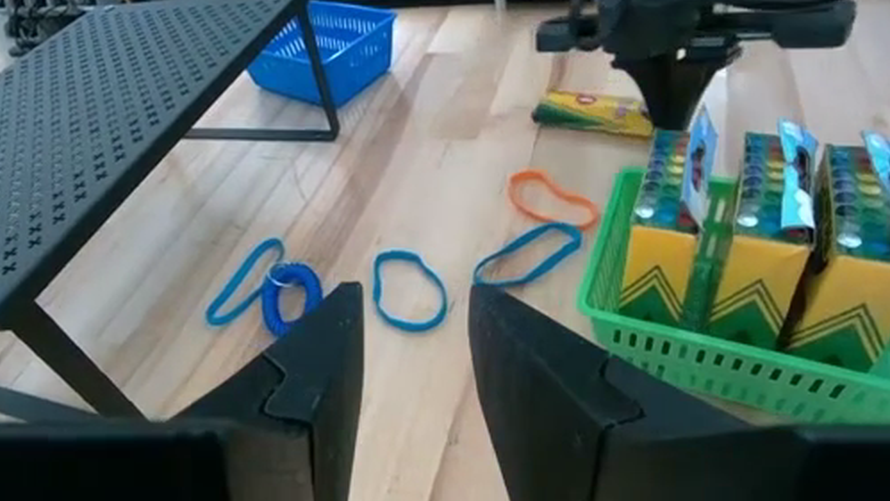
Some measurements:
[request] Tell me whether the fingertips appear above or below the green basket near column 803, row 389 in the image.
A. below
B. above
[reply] B.
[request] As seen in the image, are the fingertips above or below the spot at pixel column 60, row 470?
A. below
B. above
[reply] B.
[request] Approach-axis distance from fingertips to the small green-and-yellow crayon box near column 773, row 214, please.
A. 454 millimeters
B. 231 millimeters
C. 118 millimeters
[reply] C.
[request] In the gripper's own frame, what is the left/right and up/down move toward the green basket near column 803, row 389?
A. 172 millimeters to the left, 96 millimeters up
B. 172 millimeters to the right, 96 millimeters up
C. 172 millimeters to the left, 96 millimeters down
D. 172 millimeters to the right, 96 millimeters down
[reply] D.
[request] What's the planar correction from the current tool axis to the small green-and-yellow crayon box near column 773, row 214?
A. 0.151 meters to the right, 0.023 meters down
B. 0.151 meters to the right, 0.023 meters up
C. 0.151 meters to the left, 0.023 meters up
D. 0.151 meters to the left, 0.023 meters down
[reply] A.
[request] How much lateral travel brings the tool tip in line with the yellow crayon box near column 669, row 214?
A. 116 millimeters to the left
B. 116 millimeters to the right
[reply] B.
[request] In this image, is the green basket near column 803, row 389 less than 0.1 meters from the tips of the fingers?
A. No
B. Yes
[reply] A.
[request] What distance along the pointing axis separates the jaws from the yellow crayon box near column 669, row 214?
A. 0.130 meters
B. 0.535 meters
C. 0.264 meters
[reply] A.
